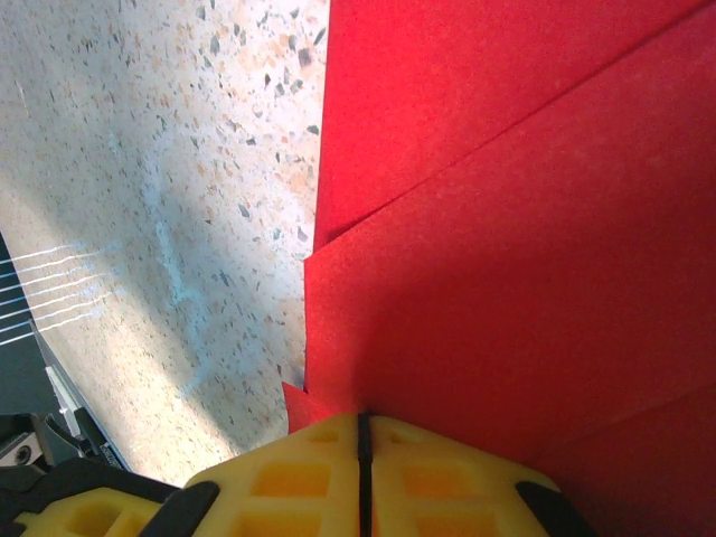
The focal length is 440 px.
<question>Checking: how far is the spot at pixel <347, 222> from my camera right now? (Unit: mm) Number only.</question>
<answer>75</answer>
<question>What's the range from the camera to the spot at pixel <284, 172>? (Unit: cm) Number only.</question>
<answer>8.7</answer>
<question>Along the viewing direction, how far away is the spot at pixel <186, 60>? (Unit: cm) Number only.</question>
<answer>10.0</answer>
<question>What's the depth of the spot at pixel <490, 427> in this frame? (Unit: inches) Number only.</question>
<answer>2.6</answer>
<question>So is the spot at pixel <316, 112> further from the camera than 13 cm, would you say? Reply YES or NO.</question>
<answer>NO</answer>
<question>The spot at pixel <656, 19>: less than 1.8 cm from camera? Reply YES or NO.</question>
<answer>NO</answer>
